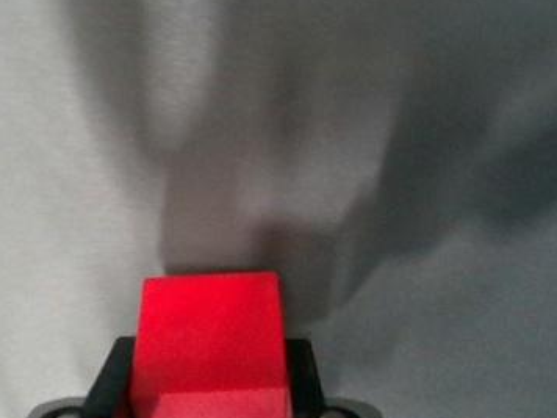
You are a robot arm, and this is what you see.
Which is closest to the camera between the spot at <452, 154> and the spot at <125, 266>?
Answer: the spot at <452, 154>
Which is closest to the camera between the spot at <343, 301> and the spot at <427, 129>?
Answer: the spot at <427, 129>
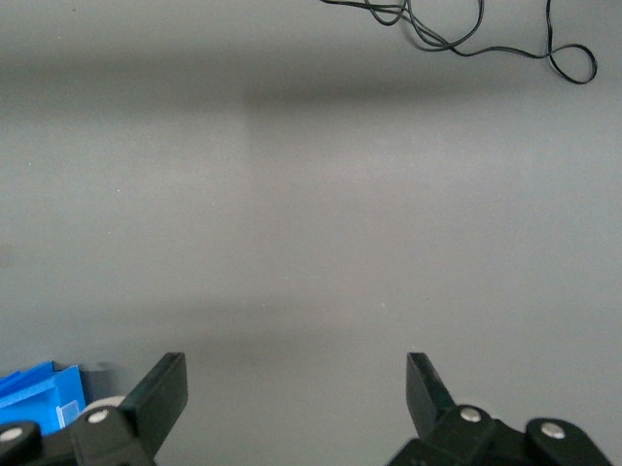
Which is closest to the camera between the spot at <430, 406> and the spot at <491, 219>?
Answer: the spot at <430, 406>
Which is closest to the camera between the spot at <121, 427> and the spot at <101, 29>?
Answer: the spot at <121, 427>
